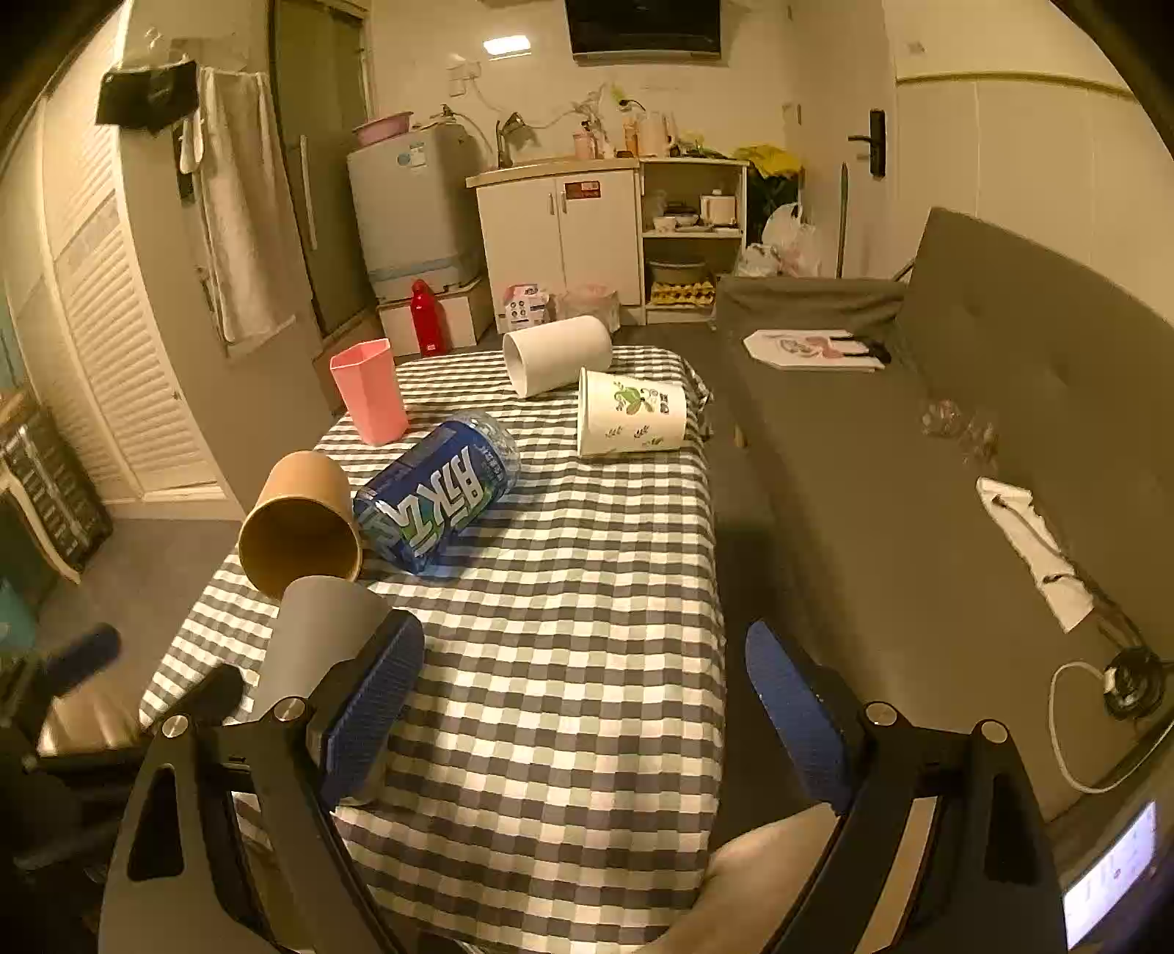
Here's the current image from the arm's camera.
required jaw opening for the blue bottle at [462, 465] (inches): 2.5
farther item, the blue bottle at [462, 465] vs the pink cup at [365, 369]: pink cup
the brown cup at [299, 531] camera distance (inches): 12.1
